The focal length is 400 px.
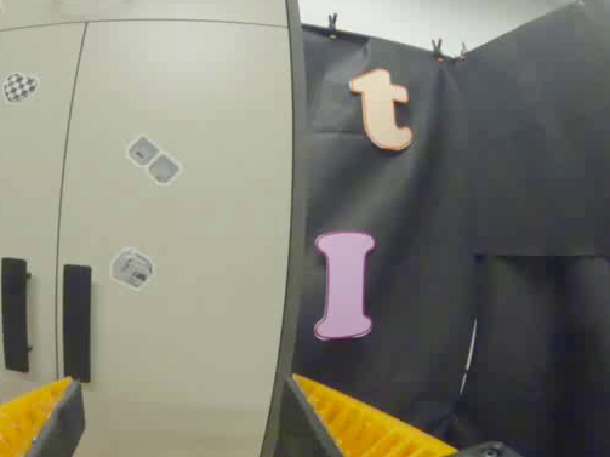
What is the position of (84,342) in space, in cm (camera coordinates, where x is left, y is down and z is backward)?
(22.2, 13.8, -34.1)

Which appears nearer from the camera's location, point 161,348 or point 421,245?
point 161,348

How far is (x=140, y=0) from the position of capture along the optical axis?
1.279ft

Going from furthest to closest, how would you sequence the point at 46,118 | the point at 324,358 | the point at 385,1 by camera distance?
1. the point at 385,1
2. the point at 324,358
3. the point at 46,118

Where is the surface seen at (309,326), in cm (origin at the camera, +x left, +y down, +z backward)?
(-2.2, 27.7, -95.8)

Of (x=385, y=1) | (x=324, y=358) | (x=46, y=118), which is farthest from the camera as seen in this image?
(x=385, y=1)

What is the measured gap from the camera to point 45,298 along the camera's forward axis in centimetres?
34.2

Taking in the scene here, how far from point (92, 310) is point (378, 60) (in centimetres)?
113.4

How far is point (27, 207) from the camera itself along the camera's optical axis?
0.34 metres

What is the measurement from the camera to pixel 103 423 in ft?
1.17

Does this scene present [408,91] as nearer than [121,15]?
No

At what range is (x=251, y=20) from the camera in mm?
427

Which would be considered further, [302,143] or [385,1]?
[385,1]

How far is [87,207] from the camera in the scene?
361 mm

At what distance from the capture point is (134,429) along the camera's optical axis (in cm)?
36.7

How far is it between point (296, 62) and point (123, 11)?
9.09 inches

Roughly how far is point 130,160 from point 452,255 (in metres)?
0.99

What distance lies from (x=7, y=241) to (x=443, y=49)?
1458 millimetres

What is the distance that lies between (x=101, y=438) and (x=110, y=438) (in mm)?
12

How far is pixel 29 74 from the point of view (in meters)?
0.34

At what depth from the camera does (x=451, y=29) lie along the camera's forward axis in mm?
1274

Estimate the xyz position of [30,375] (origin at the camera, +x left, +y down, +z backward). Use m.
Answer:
(0.297, 0.195, -0.331)

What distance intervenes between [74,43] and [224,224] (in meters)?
0.32
